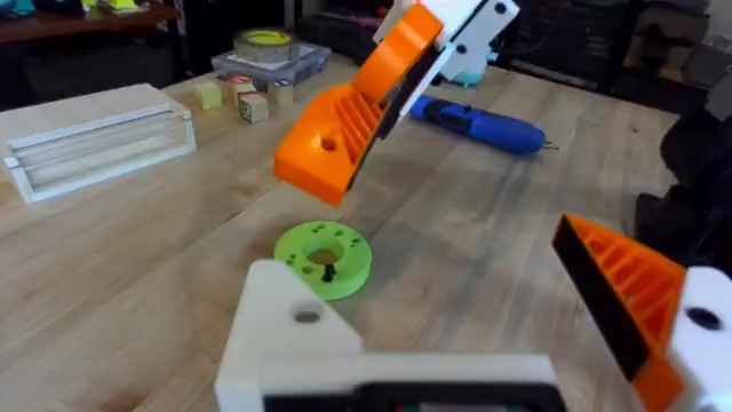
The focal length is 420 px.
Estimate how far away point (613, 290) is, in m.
0.158
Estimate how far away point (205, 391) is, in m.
0.284
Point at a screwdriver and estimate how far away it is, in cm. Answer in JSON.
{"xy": [511, 135], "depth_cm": 58.9}
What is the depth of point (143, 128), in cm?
48.8
